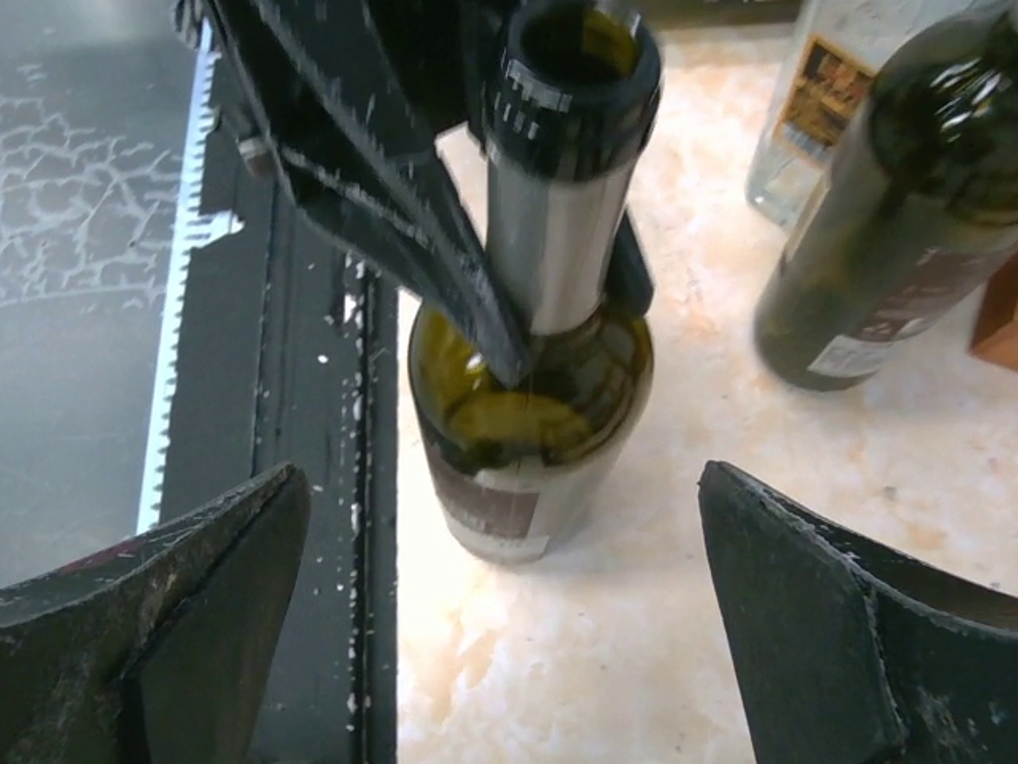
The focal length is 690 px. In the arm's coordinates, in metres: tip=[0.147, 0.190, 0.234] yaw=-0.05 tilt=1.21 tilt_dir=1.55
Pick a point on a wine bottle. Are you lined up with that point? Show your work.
Wine bottle: at (851, 32)
Spot straight below the gripper: (539, 564)
Gap right in the image ≈ 0.134 m
Gap up in the image ≈ 0.202 m
Image right, in the arm's axes = (cos(yaw), sin(yaw)) = (cos(-0.05), sin(-0.05)) = (0.999, -0.050)
Image up, in the arm's axes = (-sin(yaw), cos(yaw)) = (0.050, 0.999)
Move = gap right × image right + gap up × image up = 0.134 × (0.999, -0.050) + 0.202 × (0.050, 0.999) = (0.144, 0.195) m
Goal = tip + move = (0.147, 0.190) + (0.144, 0.195) = (0.291, 0.385) m
Length of the move = √(0.144² + 0.195²) = 0.242 m
Lined up (within 0.02 m)? 0.242 ≥ 0.02, so no
